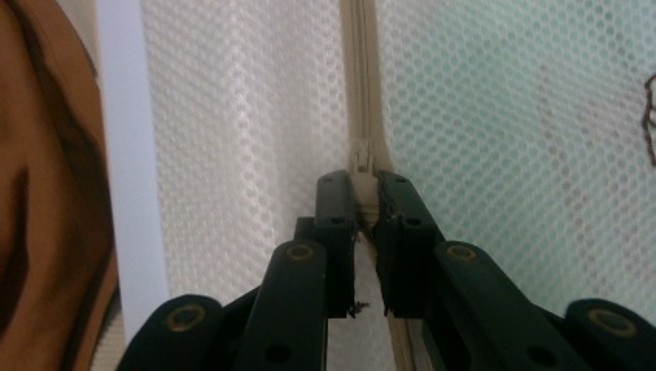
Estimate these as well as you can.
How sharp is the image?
The image is a bit soft and grainy, though the main shapes are clear.

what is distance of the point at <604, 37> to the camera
0.126 m

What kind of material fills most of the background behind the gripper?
White mesh fabric

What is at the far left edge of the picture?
Brown cloth

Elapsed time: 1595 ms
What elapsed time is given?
1595 ms

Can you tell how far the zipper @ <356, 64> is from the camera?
0.107 m

